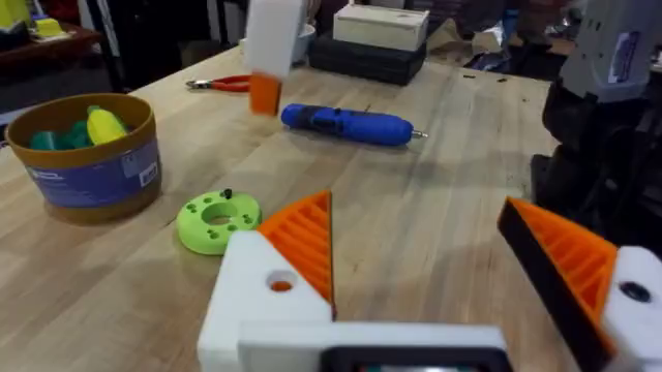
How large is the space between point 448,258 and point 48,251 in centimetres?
40.7

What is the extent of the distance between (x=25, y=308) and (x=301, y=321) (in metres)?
0.332

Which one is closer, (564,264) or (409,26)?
(564,264)

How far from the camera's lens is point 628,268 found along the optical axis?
150mm

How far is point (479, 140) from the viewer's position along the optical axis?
2.003 feet

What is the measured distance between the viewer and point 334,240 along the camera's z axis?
407 mm

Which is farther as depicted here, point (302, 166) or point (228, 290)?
point (302, 166)

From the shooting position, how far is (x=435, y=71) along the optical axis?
0.880 metres

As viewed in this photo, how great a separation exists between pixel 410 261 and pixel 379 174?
0.162 m

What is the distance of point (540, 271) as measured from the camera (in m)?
0.165

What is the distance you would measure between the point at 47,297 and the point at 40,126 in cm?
19.9

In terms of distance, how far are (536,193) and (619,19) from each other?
0.214m

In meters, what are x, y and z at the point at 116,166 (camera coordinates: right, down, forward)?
(-0.212, -0.023, 0.378)

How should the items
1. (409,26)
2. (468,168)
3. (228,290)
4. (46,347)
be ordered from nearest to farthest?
(228,290)
(46,347)
(468,168)
(409,26)

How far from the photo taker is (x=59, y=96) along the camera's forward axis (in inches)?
108.72

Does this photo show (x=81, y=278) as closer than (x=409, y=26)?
Yes

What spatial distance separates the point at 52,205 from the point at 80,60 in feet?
12.280

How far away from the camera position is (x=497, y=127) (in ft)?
2.144

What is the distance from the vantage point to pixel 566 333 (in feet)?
0.483

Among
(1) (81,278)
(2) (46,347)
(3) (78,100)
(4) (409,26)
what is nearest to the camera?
(2) (46,347)

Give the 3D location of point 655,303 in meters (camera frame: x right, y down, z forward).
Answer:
(0.132, 0.046, 0.152)

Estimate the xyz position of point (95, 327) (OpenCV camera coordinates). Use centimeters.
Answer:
(-19.3, 11.4, 31.2)

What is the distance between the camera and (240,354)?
0.106m
